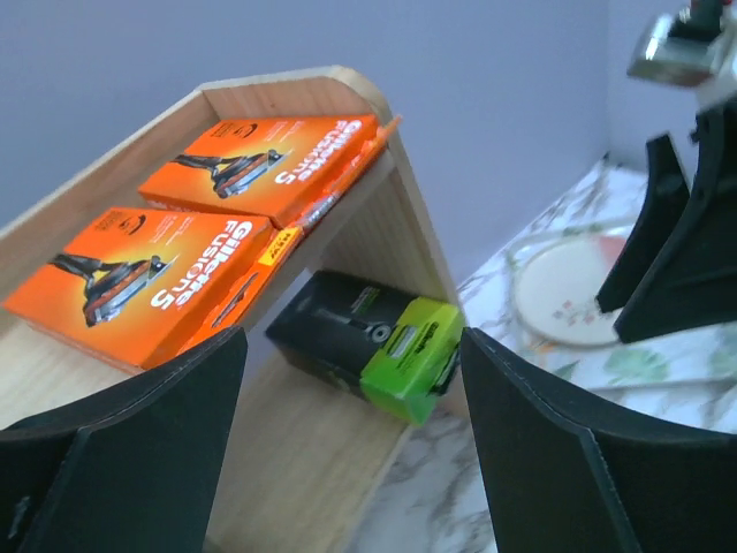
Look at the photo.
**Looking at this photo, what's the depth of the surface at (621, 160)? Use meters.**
0.886 meters.

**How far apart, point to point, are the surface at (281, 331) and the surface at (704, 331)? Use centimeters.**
52.5 centimeters.

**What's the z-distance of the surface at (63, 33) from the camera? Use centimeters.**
36.6 centimeters.

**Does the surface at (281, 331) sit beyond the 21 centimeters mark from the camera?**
Yes.

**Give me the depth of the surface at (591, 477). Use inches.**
2.6 inches.

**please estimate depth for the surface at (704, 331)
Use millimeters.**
566 millimeters.

